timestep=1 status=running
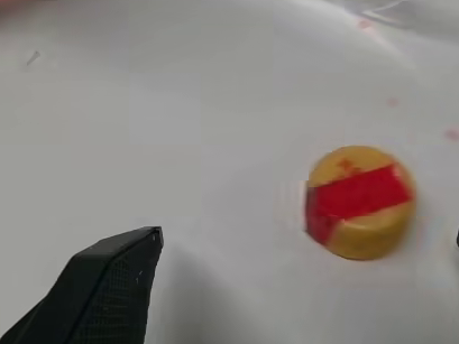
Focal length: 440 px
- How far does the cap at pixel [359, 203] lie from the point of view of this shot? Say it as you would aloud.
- Eleven centimetres.
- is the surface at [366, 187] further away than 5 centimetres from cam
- Yes.
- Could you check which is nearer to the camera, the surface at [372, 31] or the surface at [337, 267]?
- The surface at [337, 267].
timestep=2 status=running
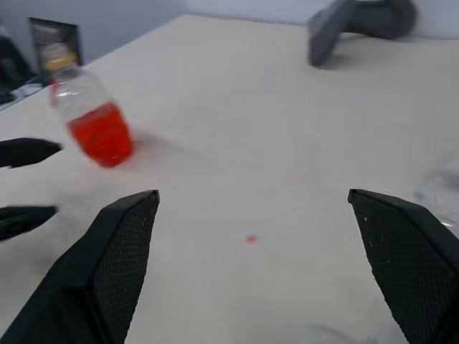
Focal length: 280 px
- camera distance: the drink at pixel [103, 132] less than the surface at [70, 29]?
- Yes.
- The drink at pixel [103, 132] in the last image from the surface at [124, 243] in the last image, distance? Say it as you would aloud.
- Thirty-one centimetres.
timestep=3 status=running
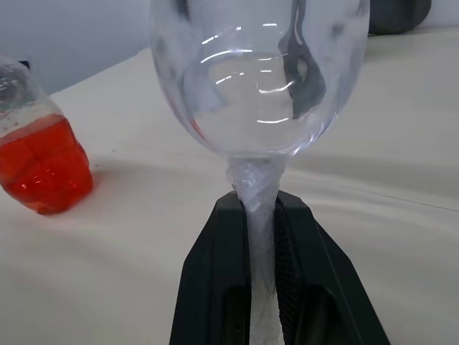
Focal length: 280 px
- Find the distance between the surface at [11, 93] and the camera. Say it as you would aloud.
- Twenty centimetres.
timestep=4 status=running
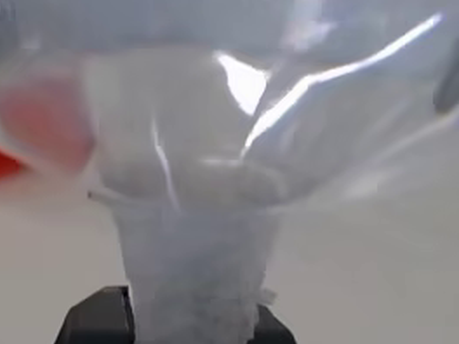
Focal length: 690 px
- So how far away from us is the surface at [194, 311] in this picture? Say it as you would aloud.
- Seven centimetres.
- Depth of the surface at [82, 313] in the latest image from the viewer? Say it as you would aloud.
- Seven centimetres.
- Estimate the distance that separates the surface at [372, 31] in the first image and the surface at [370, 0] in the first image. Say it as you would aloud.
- Two centimetres.
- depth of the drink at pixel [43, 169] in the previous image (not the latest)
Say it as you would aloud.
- Twenty-two centimetres.
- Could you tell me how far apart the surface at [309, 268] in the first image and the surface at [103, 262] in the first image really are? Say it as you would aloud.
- Six centimetres.
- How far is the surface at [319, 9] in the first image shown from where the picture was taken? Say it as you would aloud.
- Nineteen centimetres.
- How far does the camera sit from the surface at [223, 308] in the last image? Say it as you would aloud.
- Seven centimetres.
